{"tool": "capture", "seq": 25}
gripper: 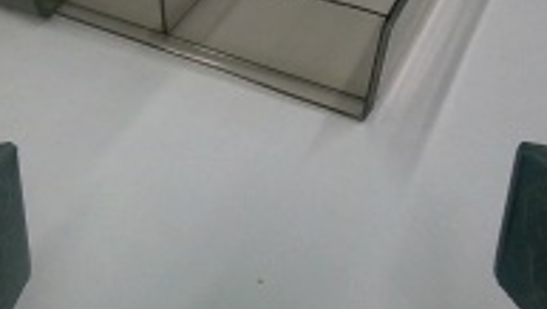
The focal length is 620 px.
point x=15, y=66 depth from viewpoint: 18.0 centimetres.
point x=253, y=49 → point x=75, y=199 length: 6.6 centimetres.
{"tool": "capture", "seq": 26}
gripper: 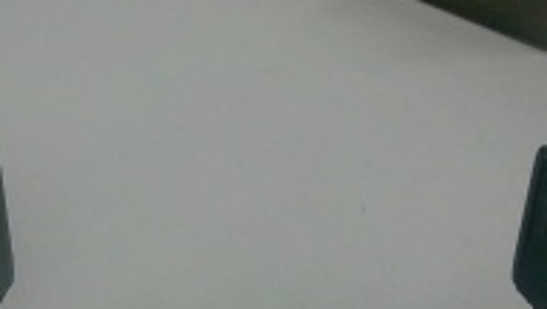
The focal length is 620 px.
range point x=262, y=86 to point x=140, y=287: 11.6 centimetres.
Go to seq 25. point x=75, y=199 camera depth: 14.5 centimetres.
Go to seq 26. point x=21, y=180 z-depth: 20.0 centimetres.
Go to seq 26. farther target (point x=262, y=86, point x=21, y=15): Point x=21, y=15.
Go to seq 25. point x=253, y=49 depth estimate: 17.6 centimetres.
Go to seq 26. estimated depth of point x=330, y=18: 31.0 centimetres.
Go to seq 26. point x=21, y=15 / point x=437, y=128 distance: 21.9 centimetres.
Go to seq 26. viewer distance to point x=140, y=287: 16.3 centimetres.
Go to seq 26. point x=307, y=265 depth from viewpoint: 17.2 centimetres.
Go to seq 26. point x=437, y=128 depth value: 23.0 centimetres.
